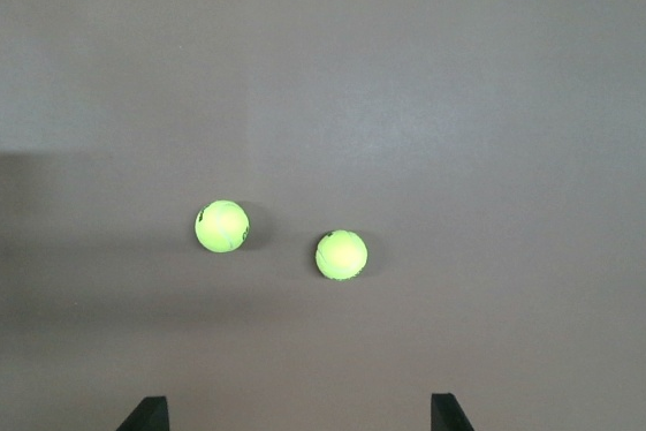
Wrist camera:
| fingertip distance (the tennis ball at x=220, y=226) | 41 cm |
